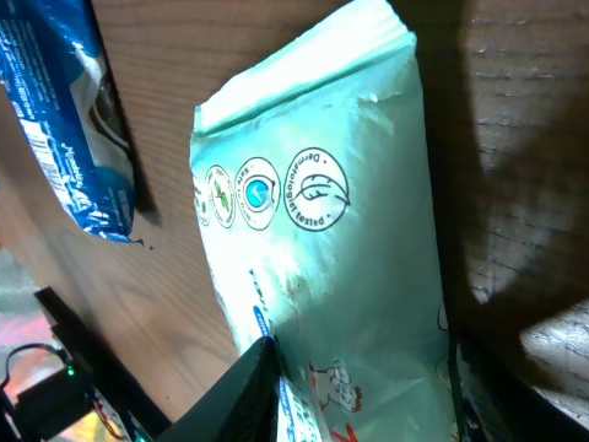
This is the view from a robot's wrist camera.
Q: Operator question: how far should I jog the arm left/right and up/down to center on the packet @ (307, 160)? Round it.
A: left 1cm / up 5cm
